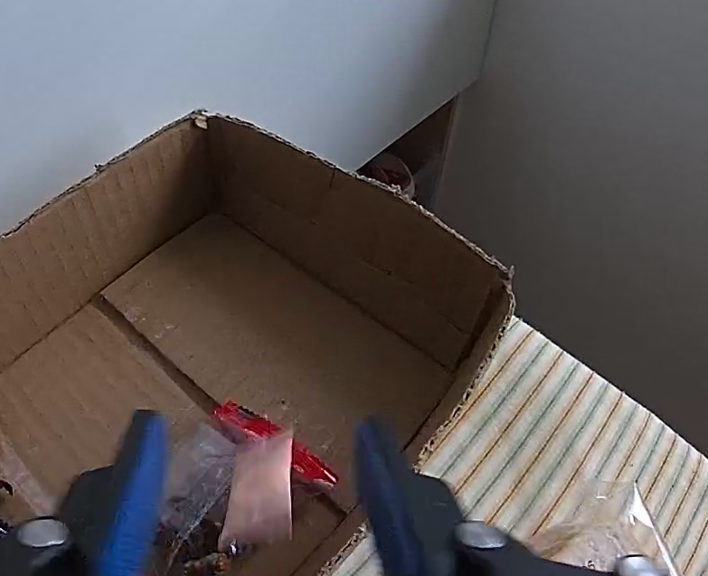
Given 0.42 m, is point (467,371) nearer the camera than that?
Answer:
yes
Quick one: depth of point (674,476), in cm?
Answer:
21.7 cm
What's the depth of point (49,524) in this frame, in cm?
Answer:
6.9 cm
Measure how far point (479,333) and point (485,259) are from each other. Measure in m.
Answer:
0.031 m
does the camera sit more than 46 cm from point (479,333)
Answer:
no
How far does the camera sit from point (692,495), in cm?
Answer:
21.2 cm
